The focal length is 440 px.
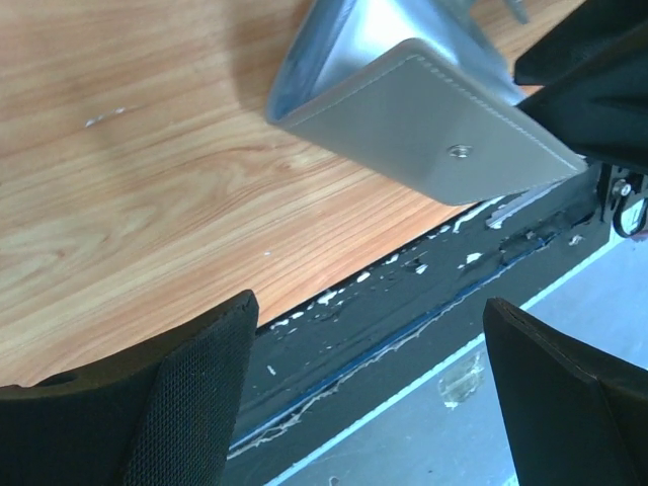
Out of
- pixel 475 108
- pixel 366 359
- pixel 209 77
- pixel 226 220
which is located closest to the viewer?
pixel 475 108

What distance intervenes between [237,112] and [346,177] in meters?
0.059

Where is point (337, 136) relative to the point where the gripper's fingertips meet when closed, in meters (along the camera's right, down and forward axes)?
(-0.011, -0.059, 0.011)

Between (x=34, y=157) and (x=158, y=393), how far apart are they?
10.4 cm

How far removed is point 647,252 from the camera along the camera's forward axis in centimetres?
41.3

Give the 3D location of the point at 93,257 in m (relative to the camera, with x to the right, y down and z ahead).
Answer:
(-0.085, 0.005, 0.172)

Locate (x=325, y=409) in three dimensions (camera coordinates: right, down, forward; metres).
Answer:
(0.001, 0.106, 0.279)

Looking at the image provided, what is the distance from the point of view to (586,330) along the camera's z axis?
0.432 m

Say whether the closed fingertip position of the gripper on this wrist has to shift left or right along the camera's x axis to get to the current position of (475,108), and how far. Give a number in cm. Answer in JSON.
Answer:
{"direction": "right", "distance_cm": 3.0}

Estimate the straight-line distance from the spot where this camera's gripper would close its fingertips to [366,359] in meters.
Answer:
0.138

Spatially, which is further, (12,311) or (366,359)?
(366,359)

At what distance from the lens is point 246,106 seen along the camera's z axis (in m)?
0.169

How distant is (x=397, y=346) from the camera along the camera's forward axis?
0.927 feet

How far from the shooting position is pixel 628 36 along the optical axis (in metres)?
0.123

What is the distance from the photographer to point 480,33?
19.9 centimetres

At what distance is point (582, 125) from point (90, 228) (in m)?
0.180

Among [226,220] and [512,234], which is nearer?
[226,220]

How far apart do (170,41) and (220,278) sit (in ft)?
0.320

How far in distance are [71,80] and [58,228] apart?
51mm

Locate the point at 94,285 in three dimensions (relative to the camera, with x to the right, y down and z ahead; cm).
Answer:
(-8.7, 1.6, 17.7)

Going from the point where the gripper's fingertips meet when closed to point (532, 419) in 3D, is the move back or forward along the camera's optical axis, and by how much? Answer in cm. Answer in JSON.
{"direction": "back", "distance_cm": 5.0}

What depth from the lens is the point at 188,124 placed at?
0.536 feet

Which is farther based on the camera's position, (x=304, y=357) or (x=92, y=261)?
(x=304, y=357)

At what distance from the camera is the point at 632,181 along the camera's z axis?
1.038 ft

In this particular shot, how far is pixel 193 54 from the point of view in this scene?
153 millimetres

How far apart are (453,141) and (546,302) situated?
0.875 feet

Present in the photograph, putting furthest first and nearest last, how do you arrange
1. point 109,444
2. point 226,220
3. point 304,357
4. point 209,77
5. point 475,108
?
point 304,357 > point 226,220 > point 209,77 > point 475,108 > point 109,444
